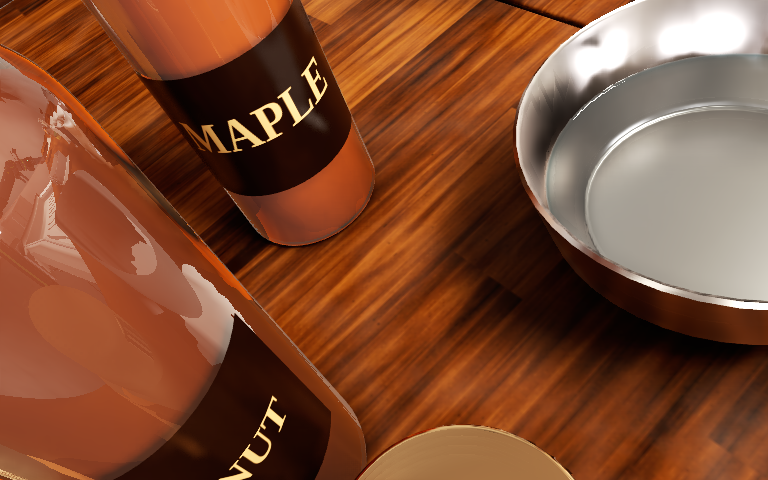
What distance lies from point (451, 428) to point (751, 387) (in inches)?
5.71

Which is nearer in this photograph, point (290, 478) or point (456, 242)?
point (290, 478)

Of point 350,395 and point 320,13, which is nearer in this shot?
point 350,395

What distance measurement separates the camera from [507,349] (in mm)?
250

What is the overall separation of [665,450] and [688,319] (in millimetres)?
51

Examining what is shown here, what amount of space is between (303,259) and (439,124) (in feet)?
0.354

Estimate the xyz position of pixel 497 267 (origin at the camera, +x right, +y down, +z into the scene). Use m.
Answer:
(0.051, 0.012, 0.274)

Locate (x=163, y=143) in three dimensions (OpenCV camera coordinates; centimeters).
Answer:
(-14.8, -6.5, 40.7)

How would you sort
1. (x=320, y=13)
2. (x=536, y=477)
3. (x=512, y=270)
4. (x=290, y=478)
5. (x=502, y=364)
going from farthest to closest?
(x=320, y=13) → (x=512, y=270) → (x=502, y=364) → (x=290, y=478) → (x=536, y=477)

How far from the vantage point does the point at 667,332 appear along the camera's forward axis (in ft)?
0.770

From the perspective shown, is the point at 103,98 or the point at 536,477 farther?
the point at 103,98

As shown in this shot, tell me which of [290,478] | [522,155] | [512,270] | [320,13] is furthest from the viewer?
[320,13]

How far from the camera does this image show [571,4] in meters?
0.368

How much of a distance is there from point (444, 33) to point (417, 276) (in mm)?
183

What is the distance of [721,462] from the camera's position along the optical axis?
20.4 cm

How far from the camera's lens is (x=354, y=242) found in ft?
1.009

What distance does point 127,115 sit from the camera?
0.441m

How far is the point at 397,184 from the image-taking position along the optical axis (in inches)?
12.69

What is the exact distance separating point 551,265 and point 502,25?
0.181 m

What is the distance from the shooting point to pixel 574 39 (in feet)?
0.838

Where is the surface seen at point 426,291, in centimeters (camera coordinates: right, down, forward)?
(1.9, 2.4, 27.8)

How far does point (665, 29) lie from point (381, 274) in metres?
0.166

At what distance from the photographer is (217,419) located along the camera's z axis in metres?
0.147
